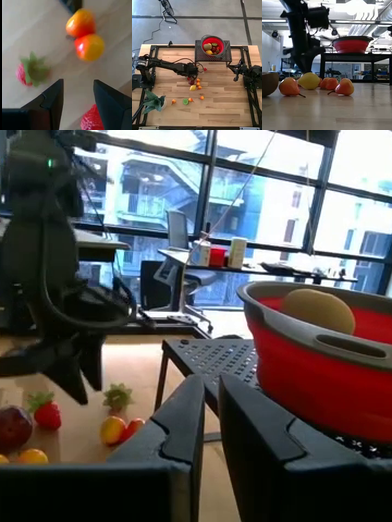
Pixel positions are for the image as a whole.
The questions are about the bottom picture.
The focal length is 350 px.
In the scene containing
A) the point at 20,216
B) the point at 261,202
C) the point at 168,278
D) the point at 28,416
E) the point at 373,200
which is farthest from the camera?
the point at 373,200

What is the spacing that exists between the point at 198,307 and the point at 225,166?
143.5 cm

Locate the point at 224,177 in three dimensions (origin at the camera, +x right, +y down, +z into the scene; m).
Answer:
(0.287, -1.492, 3.548)

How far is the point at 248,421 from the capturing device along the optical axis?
7.5 cm

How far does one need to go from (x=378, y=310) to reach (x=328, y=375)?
7.64 inches

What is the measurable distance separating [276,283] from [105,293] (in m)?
0.179

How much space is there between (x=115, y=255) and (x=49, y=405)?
831mm

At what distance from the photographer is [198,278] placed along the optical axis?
3348mm

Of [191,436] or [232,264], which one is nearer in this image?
[191,436]

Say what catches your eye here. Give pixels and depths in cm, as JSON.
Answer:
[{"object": "red bowl", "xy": [371, 386], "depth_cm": 19.8}]

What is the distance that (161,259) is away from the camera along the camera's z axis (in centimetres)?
359.6

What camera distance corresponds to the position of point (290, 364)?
23.3 cm

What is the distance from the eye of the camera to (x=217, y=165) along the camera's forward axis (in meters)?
3.483

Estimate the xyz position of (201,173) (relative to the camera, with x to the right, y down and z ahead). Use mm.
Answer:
(56, -1493, 3466)

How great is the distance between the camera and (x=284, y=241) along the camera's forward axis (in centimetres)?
394.2

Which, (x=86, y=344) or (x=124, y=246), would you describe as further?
(x=124, y=246)

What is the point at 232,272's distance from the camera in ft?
8.607

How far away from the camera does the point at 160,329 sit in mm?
817
